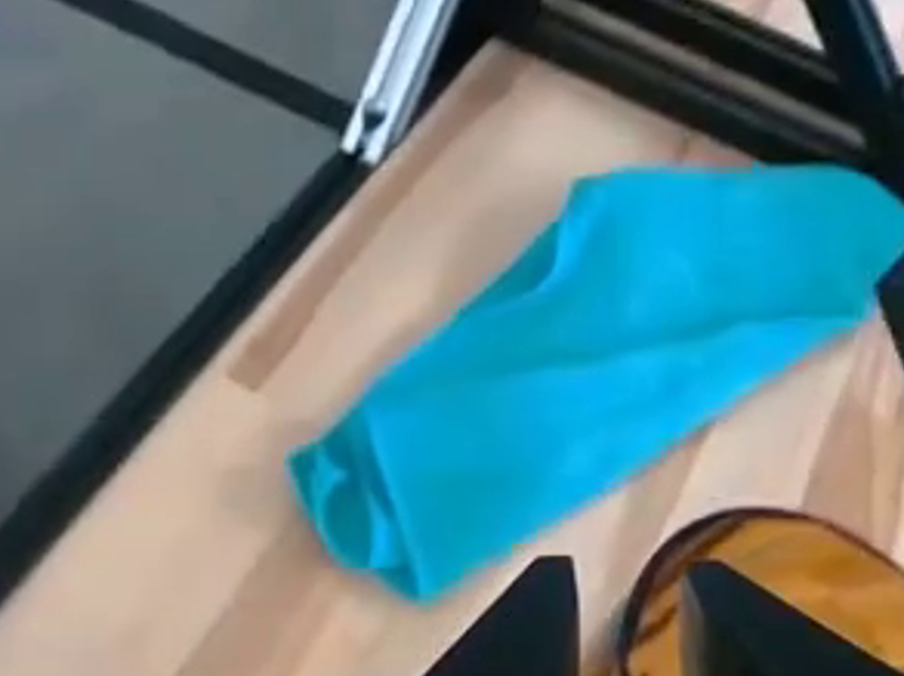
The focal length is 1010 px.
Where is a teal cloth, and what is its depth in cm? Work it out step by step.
Pixel: (701, 273)
Opposite edges: (530, 249), (665, 448)
Size in the image = sqrt((665 - 530)**2 + (448 - 249)**2) = 240 px
Physical size ~ 10.4 cm
Depth = focal length * physical size / size in the image = 1010 * 10.4 / 240 = 43.8 cm
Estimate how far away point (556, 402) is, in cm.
39.4
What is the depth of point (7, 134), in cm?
142.7
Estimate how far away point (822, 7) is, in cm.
43.3
